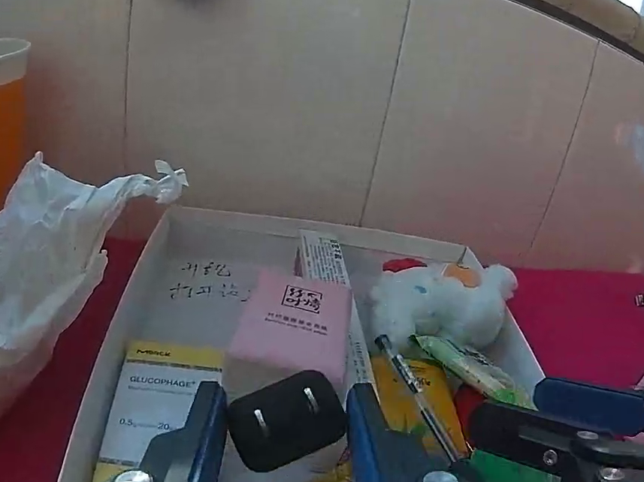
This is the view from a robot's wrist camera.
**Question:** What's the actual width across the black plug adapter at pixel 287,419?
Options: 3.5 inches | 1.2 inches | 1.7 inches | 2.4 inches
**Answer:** 1.2 inches

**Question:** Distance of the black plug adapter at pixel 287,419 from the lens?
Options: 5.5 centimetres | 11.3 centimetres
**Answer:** 11.3 centimetres

